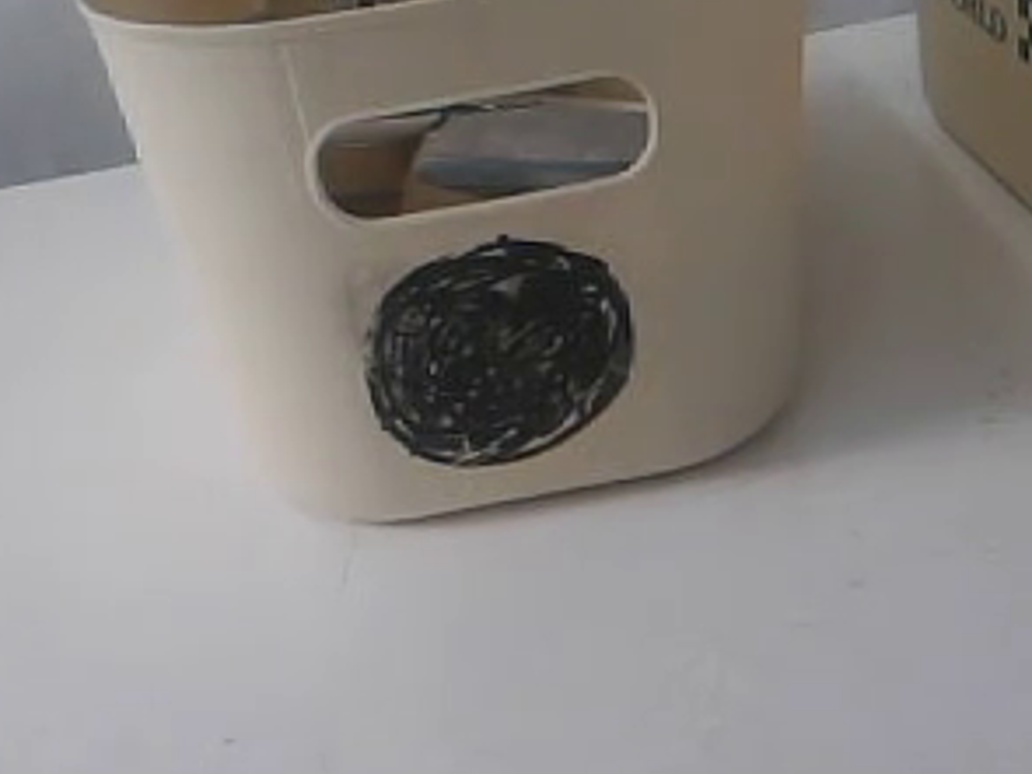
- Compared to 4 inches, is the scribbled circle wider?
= no
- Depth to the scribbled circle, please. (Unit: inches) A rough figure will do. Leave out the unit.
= 18
